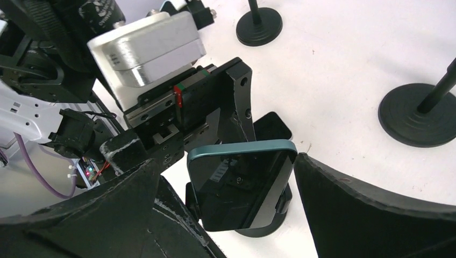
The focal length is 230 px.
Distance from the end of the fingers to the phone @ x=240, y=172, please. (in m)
0.022 m.
